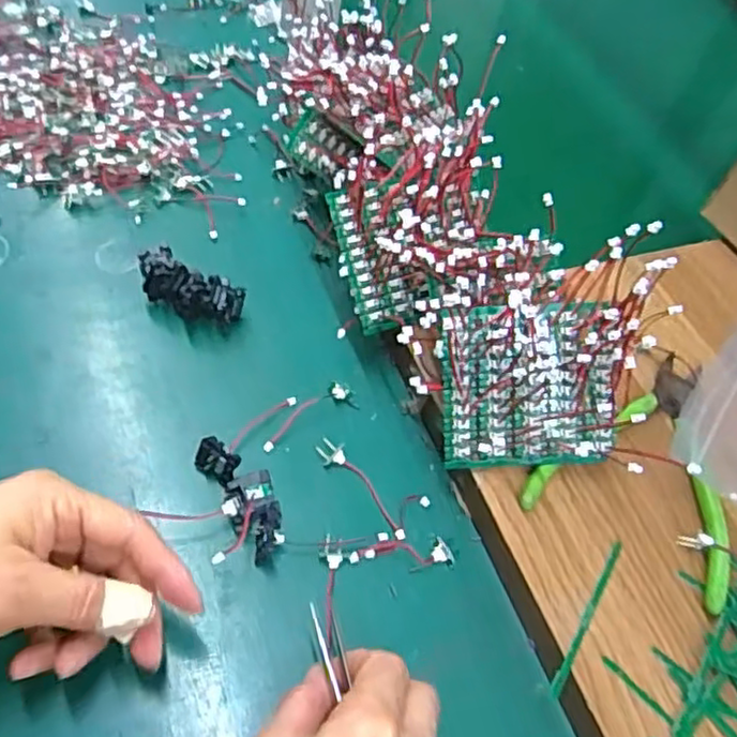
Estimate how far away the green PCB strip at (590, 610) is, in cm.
34.3
